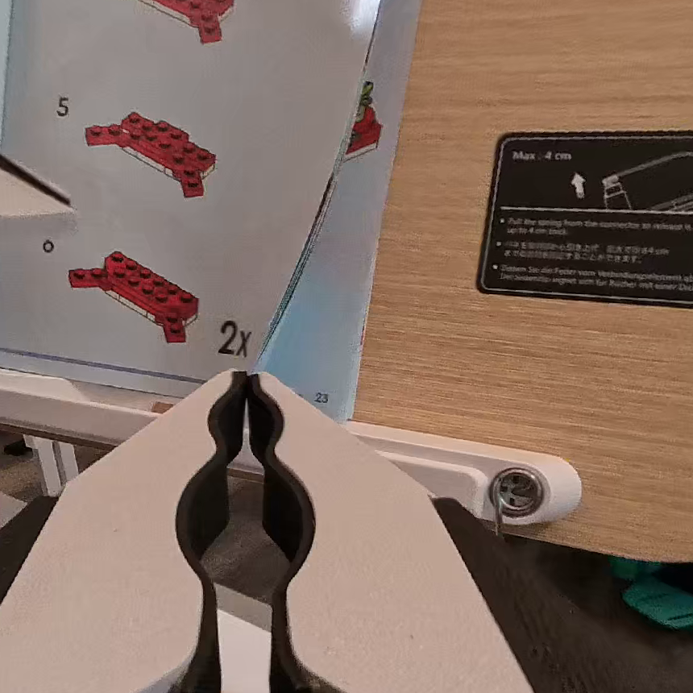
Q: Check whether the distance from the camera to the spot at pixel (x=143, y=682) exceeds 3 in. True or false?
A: false
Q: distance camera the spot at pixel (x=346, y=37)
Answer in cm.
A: 18.4 cm
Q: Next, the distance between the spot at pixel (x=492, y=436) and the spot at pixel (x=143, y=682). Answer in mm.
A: 124 mm
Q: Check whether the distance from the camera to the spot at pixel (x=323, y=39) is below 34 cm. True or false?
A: true
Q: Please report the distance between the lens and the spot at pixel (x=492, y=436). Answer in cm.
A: 17.2 cm
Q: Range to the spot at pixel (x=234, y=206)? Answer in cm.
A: 18.5 cm
